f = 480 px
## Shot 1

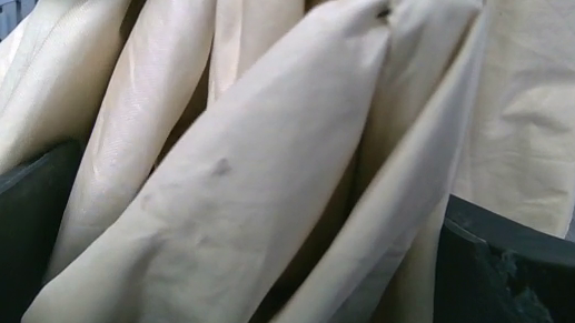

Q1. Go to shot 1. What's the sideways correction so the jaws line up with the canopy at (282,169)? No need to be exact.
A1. Laterally, the canopy at (282,169) lies away from the gripper tips by 12mm right.

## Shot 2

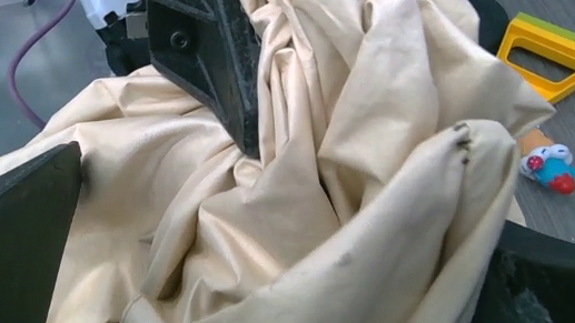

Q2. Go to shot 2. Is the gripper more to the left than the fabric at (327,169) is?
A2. Yep

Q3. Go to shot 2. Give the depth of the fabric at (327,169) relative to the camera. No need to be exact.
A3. The distance from the camera to the fabric at (327,169) is 84mm.

